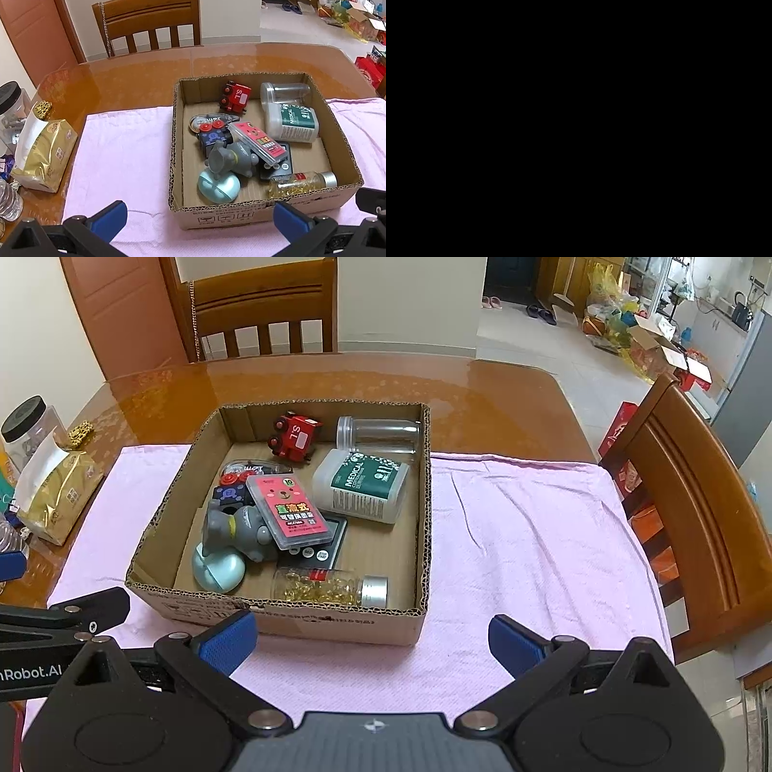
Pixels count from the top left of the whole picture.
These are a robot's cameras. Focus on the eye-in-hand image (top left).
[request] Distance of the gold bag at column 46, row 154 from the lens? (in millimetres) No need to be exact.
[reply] 332 millimetres.
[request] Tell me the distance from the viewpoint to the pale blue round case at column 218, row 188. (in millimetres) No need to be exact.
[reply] 300 millimetres.
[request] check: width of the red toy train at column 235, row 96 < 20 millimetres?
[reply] Nope.
